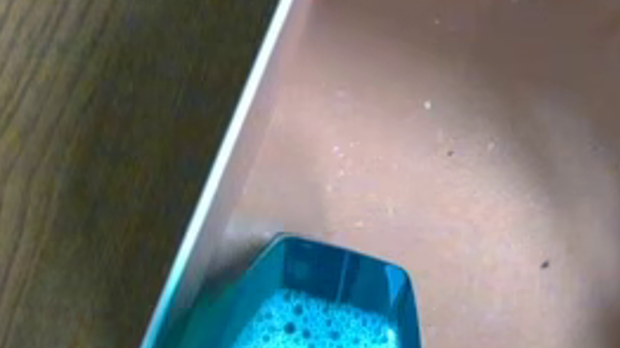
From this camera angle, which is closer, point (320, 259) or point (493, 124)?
point (320, 259)

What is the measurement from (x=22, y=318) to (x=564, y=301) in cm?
17.4

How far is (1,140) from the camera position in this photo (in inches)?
9.65

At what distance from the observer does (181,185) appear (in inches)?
9.62

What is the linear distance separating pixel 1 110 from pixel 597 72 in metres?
0.19

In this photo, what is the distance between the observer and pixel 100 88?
9.67 inches

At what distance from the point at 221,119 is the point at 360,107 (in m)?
0.04

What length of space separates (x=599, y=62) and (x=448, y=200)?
0.06m

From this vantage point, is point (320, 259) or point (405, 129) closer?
point (320, 259)

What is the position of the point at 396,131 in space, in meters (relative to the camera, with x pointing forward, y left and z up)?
(0.246, -0.027, 0.013)

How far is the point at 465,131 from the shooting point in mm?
245

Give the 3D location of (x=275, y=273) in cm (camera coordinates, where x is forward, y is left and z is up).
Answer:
(12.0, 0.5, -1.6)

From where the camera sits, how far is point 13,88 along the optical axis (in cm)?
24.6

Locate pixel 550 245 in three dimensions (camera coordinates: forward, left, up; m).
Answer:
(0.245, -0.076, -0.023)

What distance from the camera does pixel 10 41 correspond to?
24.7 cm

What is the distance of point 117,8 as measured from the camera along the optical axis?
0.810 ft

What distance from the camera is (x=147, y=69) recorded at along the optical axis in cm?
24.6

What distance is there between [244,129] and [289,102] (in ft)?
0.23

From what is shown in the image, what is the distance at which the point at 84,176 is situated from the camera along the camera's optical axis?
0.802 ft

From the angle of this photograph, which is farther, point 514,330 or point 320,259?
point 514,330

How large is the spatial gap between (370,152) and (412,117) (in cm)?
1.7
